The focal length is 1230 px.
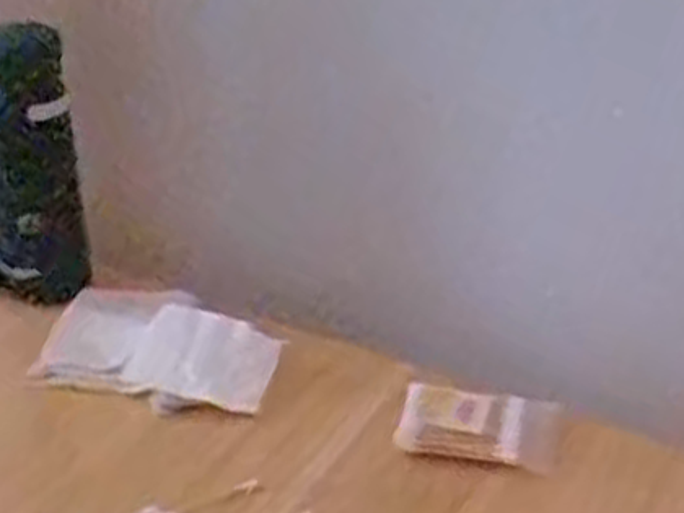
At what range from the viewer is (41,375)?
2.512ft

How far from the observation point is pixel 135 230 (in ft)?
3.059

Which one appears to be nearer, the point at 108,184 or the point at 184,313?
the point at 184,313

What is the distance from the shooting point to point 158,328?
2.496 ft

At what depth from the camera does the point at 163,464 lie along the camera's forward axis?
705 mm

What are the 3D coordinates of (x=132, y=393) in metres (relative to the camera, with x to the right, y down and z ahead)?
(-0.124, 0.081, 0.733)

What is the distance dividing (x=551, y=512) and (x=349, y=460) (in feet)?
0.366

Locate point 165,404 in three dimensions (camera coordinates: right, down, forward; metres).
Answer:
(-0.102, 0.086, 0.719)

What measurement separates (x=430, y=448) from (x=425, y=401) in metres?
0.027

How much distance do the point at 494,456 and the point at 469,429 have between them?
20 mm

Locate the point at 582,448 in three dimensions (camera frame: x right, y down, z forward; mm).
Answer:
(129, 103, 661)

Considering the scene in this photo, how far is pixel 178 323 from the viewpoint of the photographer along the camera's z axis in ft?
2.497

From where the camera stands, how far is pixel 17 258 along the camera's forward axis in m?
0.799

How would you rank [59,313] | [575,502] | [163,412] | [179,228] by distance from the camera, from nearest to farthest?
[575,502]
[163,412]
[59,313]
[179,228]

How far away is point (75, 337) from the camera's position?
77.3 centimetres

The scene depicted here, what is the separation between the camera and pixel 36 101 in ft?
2.494

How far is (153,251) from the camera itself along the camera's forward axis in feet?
3.058

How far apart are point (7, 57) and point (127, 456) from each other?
251 millimetres

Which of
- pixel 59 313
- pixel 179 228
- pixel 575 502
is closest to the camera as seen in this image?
pixel 575 502

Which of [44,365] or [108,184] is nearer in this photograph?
[44,365]

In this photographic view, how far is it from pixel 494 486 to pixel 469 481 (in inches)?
0.52

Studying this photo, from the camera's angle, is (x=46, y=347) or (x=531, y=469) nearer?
(x=531, y=469)
